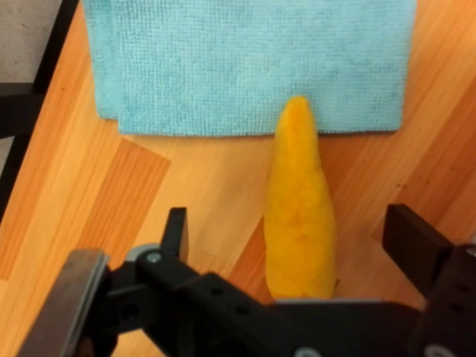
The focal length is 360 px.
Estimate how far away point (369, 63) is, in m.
0.178
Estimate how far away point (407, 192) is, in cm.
20.1
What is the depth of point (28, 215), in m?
0.219
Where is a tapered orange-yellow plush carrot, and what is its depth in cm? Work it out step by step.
Location: (299, 224)
Opposite edges: (266, 197), (330, 196)
Size in pixels = sqrt((330 - 266)**2 + (197 - 196)**2) = 64 px
True size ~ 3.1 cm
Distance from the camera = focal length * true size / size in pixels = 360 * 3.1 / 64 = 17.4 cm
